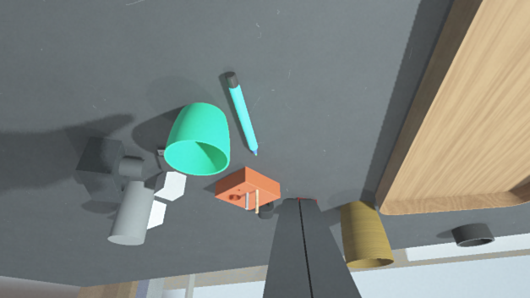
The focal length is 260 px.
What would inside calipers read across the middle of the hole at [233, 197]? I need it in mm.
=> 22 millimetres.
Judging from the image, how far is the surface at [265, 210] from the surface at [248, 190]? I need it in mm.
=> 82 millimetres.
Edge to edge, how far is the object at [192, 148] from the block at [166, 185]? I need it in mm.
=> 89 millimetres.
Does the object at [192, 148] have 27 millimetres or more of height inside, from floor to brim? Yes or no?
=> Yes.
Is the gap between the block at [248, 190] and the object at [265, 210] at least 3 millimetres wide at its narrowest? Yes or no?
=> Yes.
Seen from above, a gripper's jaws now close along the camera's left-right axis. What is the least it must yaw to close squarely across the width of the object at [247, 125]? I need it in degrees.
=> 8 degrees.
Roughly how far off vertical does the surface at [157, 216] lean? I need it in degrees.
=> 1 degree.
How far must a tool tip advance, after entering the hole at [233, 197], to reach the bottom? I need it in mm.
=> 7 millimetres.
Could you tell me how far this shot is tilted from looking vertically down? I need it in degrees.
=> 55 degrees.
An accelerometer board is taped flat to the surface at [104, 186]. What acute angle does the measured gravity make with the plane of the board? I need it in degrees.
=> 90 degrees.
